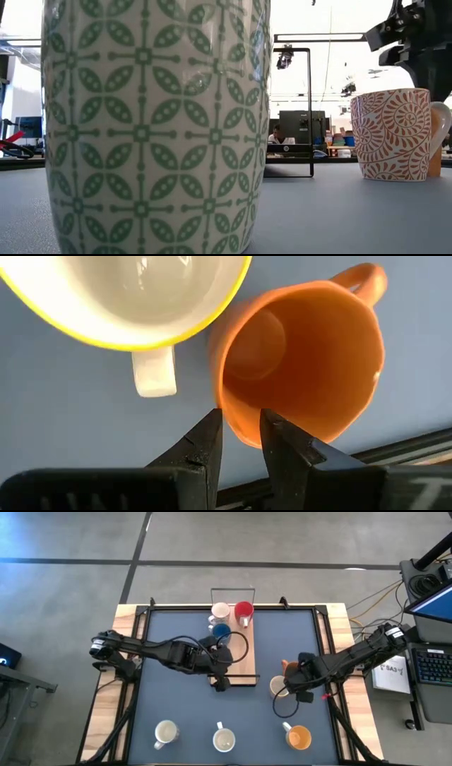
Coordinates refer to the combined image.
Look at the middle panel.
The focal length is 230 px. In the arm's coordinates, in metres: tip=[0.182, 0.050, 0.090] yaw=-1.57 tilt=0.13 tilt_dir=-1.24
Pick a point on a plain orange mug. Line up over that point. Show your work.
Plain orange mug: at (300, 355)
Going straight down, the gripper lands at: (223, 371)
Gap right in the picture ≈ 0.058 m
Gap up in the picture ≈ 0.017 m
Picture right, in the arm's axes = (cos(yaw), sin(yaw)) = (cos(-1.57), sin(-1.57)) = (0.001, -1.000)
Picture up, in the arm's axes = (-sin(yaw), cos(yaw)) = (1.000, 0.001)
Move = gap right × picture right + gap up × picture up = 0.058 × (0.001, -1.000) + 0.017 × (1.000, 0.001) = (0.017, -0.058) m
Goal = tip + move = (0.182, 0.050) + (0.017, -0.058) = (0.199, -0.008) m
Length of the move = √(0.017² + (-0.058)²) = 0.060 m
Lined up before moving (within 0.02 m)? 0.060 ≥ 0.02, so no
